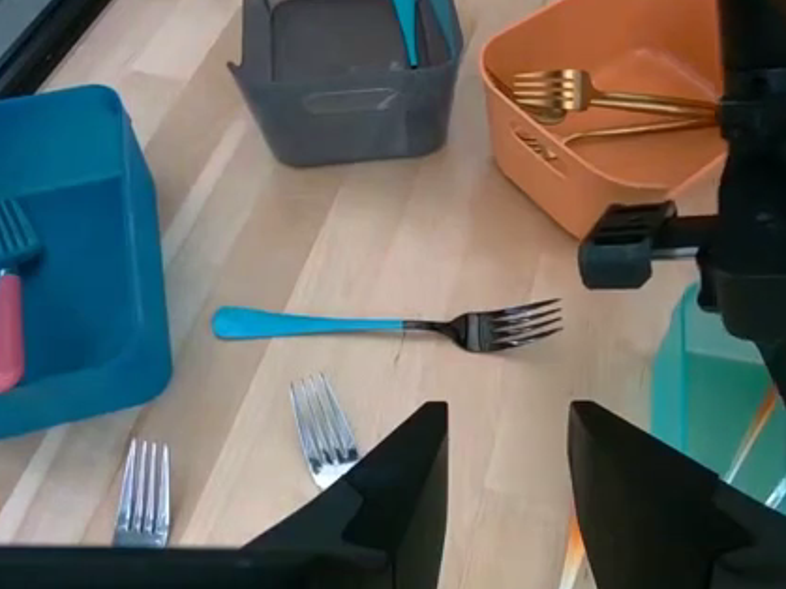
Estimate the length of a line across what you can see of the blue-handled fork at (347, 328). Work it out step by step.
Actual span: about 20.5 cm
Edge pixels: (212, 332), (559, 324)
Apparent span = sqrt((559 - 212)^2 + (332 - 324)^2) = 347 px
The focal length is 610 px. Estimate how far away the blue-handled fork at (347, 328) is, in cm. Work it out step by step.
Depth = focal length * actual span / apparent span = 610 * 20.5 / 347 = 36.0 cm
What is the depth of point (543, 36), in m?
0.39
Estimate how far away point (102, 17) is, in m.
0.47
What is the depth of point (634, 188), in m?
0.32
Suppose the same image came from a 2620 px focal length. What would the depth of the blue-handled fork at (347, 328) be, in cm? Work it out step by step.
Depth = focal length * actual span / apparent span = 2620 * 20.5 / 347 = 154.8 cm
